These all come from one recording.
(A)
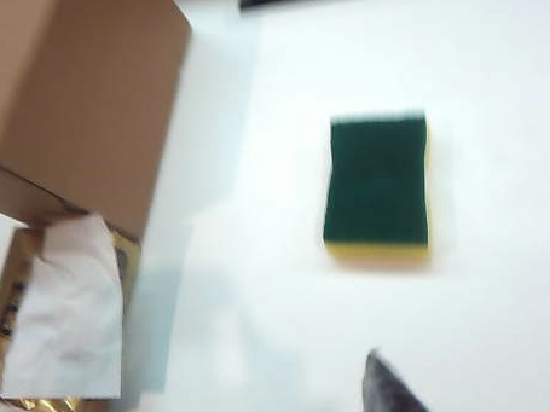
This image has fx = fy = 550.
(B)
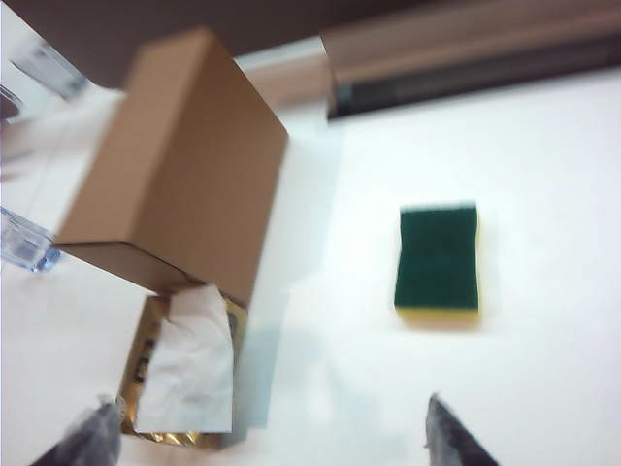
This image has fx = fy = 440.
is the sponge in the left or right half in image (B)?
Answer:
right
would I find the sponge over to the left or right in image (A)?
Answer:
right
